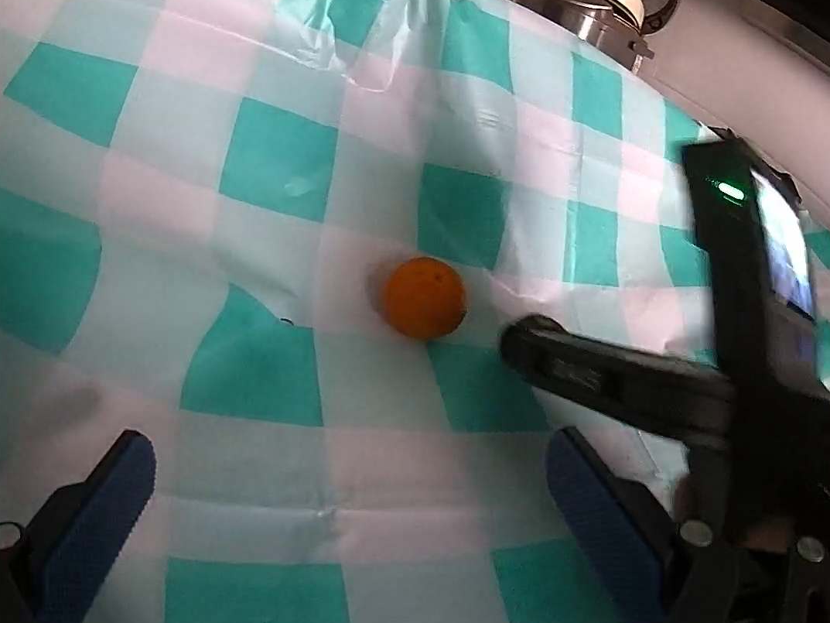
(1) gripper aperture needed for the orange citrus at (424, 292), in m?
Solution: It's about 0.040 m across.
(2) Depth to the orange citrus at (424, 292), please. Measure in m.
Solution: I'd say 0.225 m.
